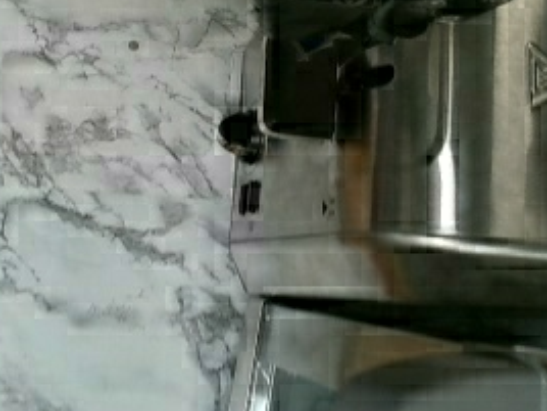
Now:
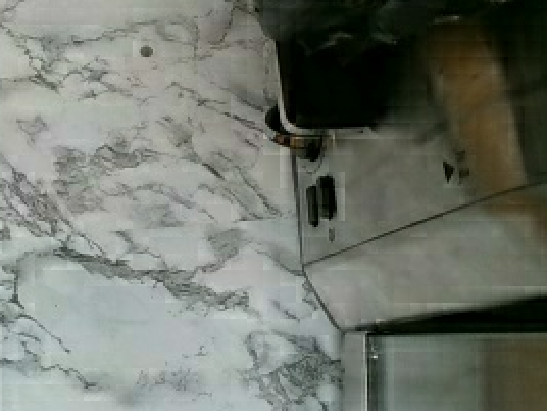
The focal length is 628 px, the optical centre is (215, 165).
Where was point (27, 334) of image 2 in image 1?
[8, 262]
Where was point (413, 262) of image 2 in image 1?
[299, 261]
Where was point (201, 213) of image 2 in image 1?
[158, 187]
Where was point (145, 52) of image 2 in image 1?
[133, 45]
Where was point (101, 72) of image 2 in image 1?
[94, 57]
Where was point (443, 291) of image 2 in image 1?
[314, 284]
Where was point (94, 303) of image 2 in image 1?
[64, 245]
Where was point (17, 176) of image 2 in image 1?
[14, 135]
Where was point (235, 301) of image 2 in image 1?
[173, 260]
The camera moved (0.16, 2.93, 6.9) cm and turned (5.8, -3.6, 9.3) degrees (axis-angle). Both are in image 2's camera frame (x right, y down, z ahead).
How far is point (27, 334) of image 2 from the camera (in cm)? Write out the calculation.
In image 1: (8, 262)
Lens distortion: small
With the camera's turn undone = (8, 262) rotated by (-5.8, 3.6, -9.3) degrees = (70, 355)
Parallax in x = 70 - 27 = 43 px
Pixels from centre = 70 - 215 = -145 px
Depth = (focal length * move right - pixels from centre * move ahead) / parallax = (628 * 0.16 - (-145) * 6.9) / 43 = (100.48 - (-1000.5)) / 43 = 1100.98 / 43 = 25.6 cm
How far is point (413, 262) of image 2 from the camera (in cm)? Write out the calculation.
In image 1: (299, 261)
Lens distortion: small
With the camera's turn undone = (299, 261) rotated by (-5.8, 3.6, -9.3) degrees = (362, 310)
Parallax in x = 362 - 413 = -51 px
Pixels from centre = 362 - 215 = 147 px
Depth = (focal length * move right - pixels from centre * move ahead) / parallax = (628 * 0.16 - 147 * 6.9) / (-51) = (100.48 - 1014.3) / (-51) = -913.82 / (-51) = 17.9 cm
